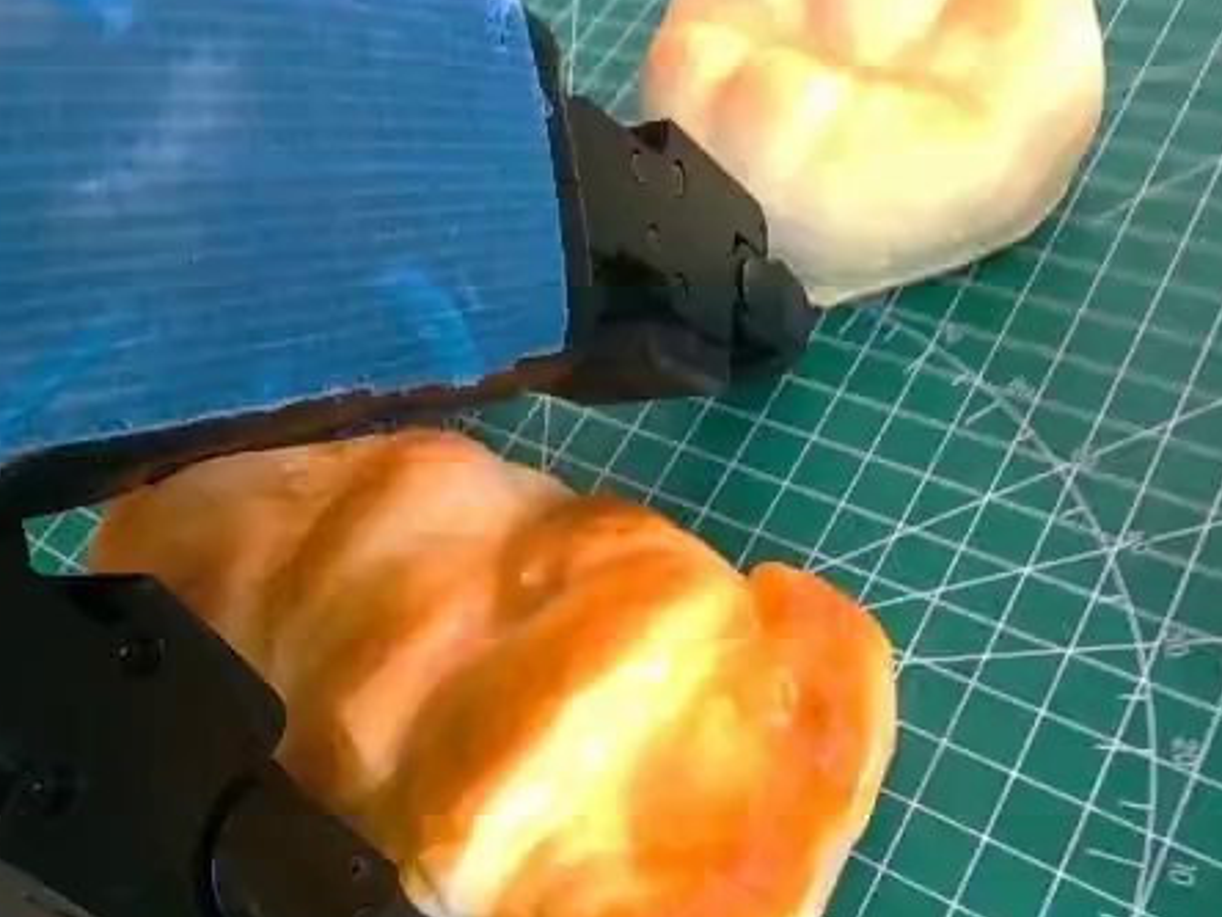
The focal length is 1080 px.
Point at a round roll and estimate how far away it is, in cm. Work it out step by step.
Position in the image: (876, 83)
Edge pixels: (642, 99), (1102, 99)
Apparent size = 1102 - 642 = 460 px
Real size ≈ 7.1 cm
Depth = focal length × real size / apparent size = 1080 × 7.1 / 460 = 16.7 cm
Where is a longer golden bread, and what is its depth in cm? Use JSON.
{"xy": [521, 772], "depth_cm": 11.9}
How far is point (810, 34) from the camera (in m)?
0.162
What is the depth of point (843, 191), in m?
0.162
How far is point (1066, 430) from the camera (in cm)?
16.5
